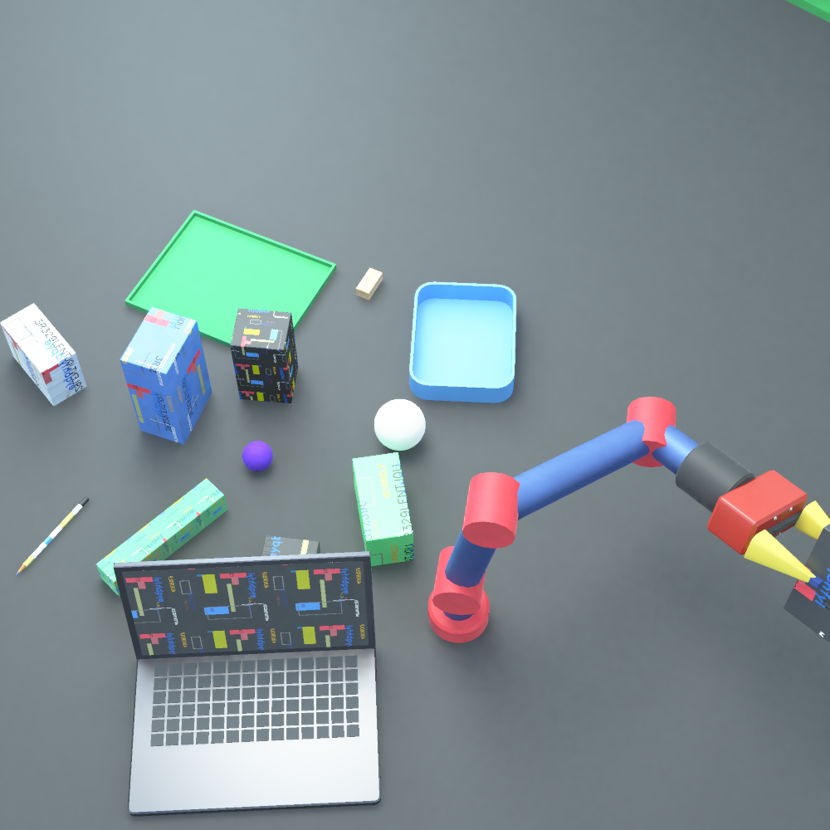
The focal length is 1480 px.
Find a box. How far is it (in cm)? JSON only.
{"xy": [167, 375], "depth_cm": 198.2}
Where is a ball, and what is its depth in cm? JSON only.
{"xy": [257, 456], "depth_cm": 206.5}
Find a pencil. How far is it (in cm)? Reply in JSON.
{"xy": [54, 534], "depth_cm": 203.5}
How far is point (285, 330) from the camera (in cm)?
206.9
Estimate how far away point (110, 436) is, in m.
2.13
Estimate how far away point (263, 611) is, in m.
1.86
